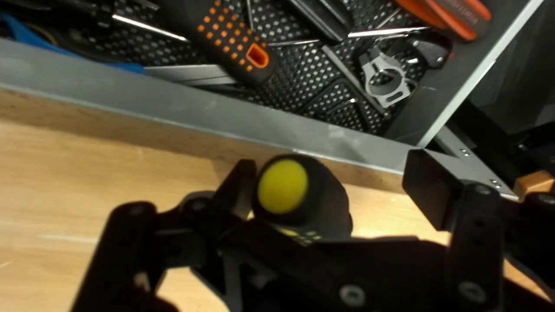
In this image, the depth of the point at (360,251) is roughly 87 millimetres.
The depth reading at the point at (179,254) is 100 millimetres.
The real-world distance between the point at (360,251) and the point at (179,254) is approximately 56 millimetres.
